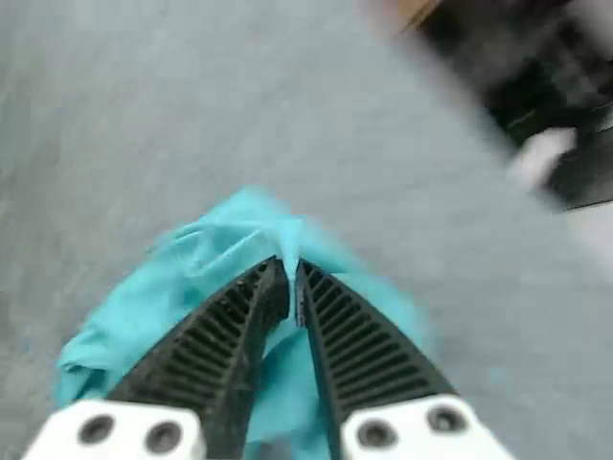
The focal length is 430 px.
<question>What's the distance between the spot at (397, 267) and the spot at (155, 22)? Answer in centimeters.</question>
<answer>22.1 cm</answer>
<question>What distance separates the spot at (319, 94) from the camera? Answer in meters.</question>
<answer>0.300 m</answer>
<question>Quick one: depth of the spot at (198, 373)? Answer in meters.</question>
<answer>0.091 m</answer>
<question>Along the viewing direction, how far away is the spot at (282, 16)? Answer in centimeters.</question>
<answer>30.3 cm</answer>
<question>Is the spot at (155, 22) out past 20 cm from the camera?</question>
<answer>yes</answer>
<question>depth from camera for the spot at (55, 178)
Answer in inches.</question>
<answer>9.4 in</answer>
